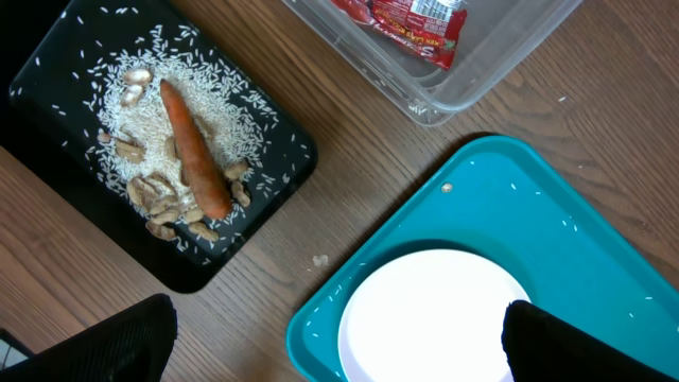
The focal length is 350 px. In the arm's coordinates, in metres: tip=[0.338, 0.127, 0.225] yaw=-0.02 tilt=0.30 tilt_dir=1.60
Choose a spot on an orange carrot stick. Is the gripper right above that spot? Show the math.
Orange carrot stick: at (204, 178)
Spot straight below the gripper: (344, 190)
Offset right in the picture ~ -0.122 m
Offset up in the picture ~ 0.013 m
Picture right, in the arm's axes = (cos(yaw), sin(yaw)) = (cos(-0.02), sin(-0.02)) = (1.000, -0.020)
Picture up, in the arm's axes = (-sin(yaw), cos(yaw)) = (0.020, 1.000)
Move = offset right * picture right + offset up * picture up = -0.122 * (1.000, -0.020) + 0.013 * (0.020, 1.000) = (-0.122, 0.015) m
Goal = tip + move = (0.338, 0.127) + (-0.122, 0.015) = (0.216, 0.142) m
Distance to move = sqrt((-0.122)**2 + 0.015**2) = 0.123 m
Lined up (within 0.02 m)? 0.123 >= 0.02, so no
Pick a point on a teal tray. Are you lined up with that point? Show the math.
Teal tray: at (512, 216)
Spot straight below the gripper: (344, 190)
Offset right in the picture ~ 0.156 m
Offset up in the picture ~ -0.022 m
Picture right, in the arm's axes = (cos(yaw), sin(yaw)) = (cos(-0.02), sin(-0.02)) = (1.000, -0.020)
Picture up, in the arm's axes = (-sin(yaw), cos(yaw)) = (0.020, 1.000)
Move = offset right * picture right + offset up * picture up = 0.156 * (1.000, -0.020) + (-0.022) * (0.020, 1.000) = (0.156, -0.025) m
Goal = tip + move = (0.338, 0.127) + (0.156, -0.025) = (0.494, 0.102) m
Distance to move = sqrt(0.156**2 + (-0.025)**2) = 0.158 m
Lined up (within 0.02 m)? 0.158 >= 0.02, so no
